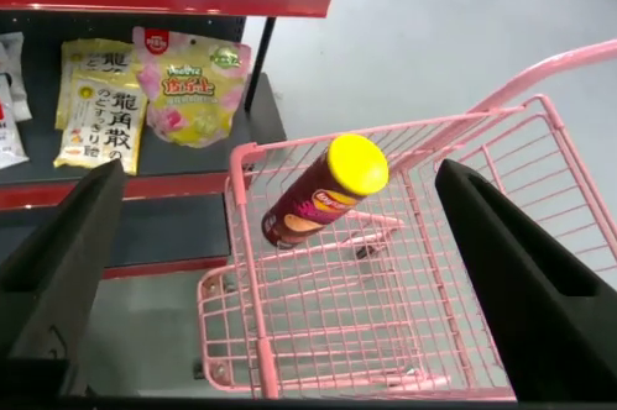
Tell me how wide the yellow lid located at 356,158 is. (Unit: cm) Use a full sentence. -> To grasp the yellow lid located at 356,158, the gripper must open about 6.9 cm.
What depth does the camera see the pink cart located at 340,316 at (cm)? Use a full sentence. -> In camera coordinates, the pink cart located at 340,316 has a depth of 116.3 cm.
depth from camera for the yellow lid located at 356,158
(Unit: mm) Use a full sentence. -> The range from the camera to the yellow lid located at 356,158 is 414 mm.
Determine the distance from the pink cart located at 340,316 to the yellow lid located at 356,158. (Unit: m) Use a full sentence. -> In the real scene, the pink cart located at 340,316 and the yellow lid located at 356,158 are separated by 0.861 m, point to point.
